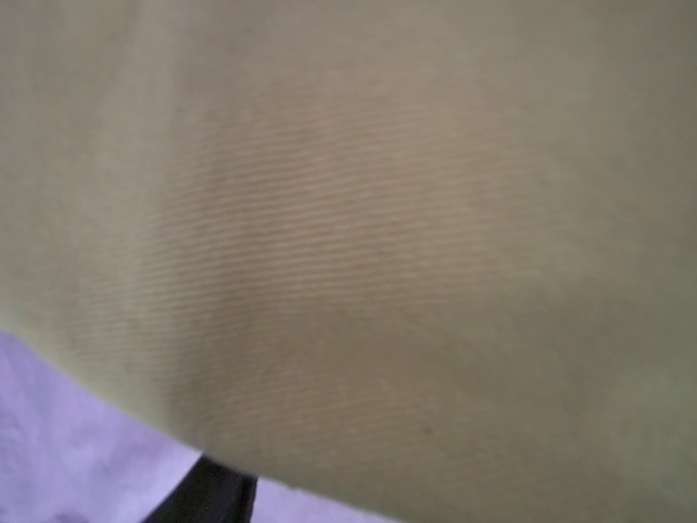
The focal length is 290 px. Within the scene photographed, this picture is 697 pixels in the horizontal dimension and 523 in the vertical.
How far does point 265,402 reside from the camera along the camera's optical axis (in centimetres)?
6.7

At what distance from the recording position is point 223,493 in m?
0.065

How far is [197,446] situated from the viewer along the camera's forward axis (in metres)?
0.070

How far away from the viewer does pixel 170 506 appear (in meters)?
0.056

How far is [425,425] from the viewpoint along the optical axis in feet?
0.209

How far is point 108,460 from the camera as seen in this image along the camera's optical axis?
14.2 centimetres

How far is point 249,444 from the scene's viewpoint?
0.215ft

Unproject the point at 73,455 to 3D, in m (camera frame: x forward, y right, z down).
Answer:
(0.145, -0.145, 0.095)

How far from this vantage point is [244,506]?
80 millimetres

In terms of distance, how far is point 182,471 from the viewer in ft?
0.454

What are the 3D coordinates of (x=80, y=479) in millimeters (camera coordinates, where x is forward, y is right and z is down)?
(148, -144, 109)
